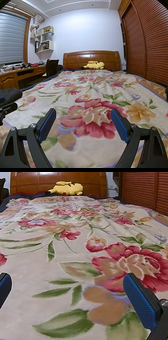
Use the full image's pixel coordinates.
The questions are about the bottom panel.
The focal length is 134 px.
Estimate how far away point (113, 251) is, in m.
0.429
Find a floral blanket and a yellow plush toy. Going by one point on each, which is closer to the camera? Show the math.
Floral blanket: at (61, 226), depth ≈ 66.0 cm
Yellow plush toy: at (68, 188), depth ≈ 160.2 cm
Depths: 66.0 < 160.2
Answer: floral blanket
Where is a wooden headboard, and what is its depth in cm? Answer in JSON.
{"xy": [58, 179], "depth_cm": 173.3}
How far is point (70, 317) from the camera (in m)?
0.206
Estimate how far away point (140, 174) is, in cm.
106.2
